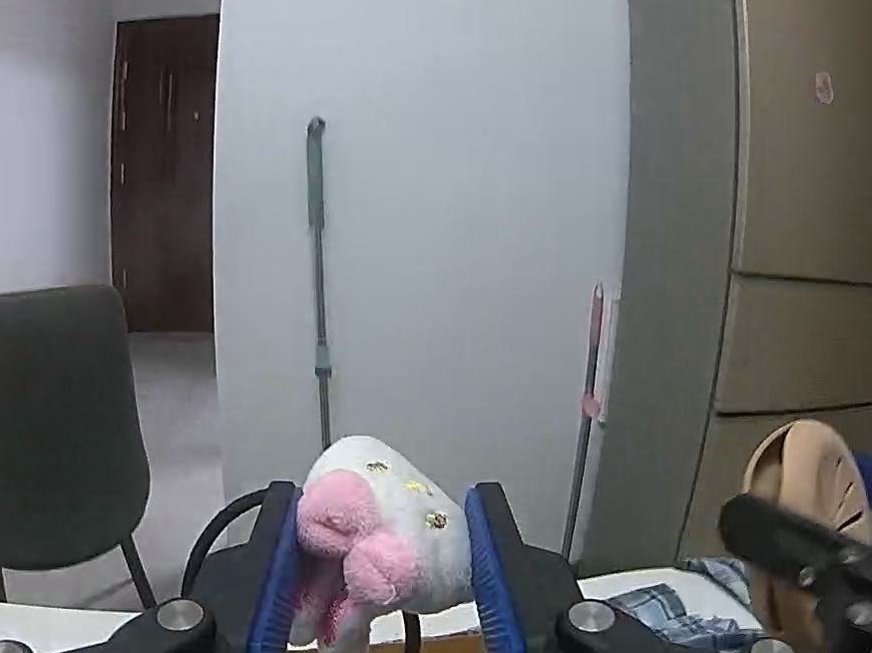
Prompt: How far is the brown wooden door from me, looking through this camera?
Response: 142.3 inches.

